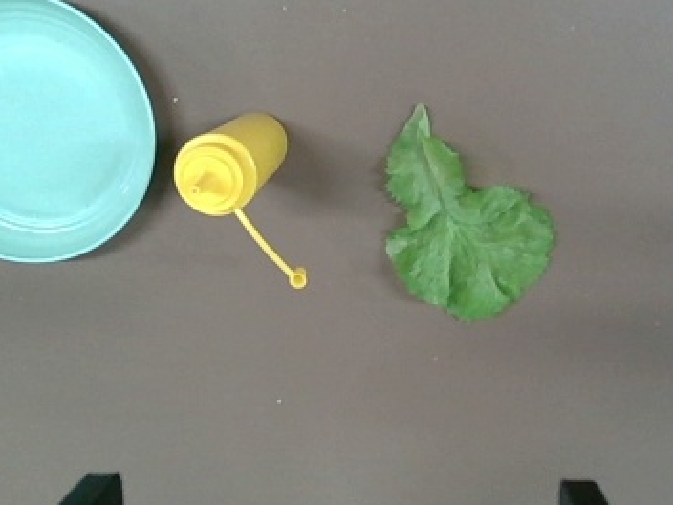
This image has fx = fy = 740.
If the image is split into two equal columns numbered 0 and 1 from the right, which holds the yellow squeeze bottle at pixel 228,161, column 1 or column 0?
column 1
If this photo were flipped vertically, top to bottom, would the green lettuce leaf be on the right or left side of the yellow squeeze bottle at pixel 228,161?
right
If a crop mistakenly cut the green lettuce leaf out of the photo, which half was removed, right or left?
right
